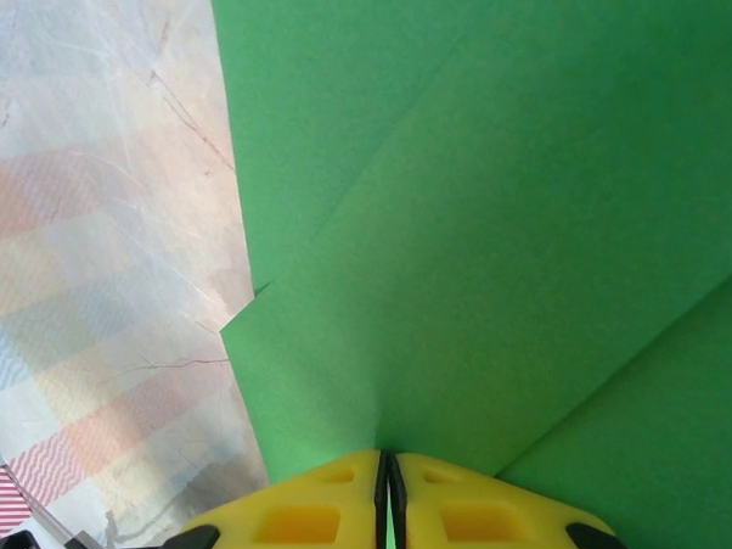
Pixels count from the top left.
Operator: Align with the green paper located at (669, 453): left or right?
Robot: Relative to the end effector, the green paper located at (669, 453) falls on the right.
Operator: the move, not forward, that aims the claw at the green sheet located at (576, 177)?
Robot: In the plane perpendicular to the gripper's axis, the tool must move to align with the green sheet located at (576, 177) by 1.9 cm right and 6.1 cm up.
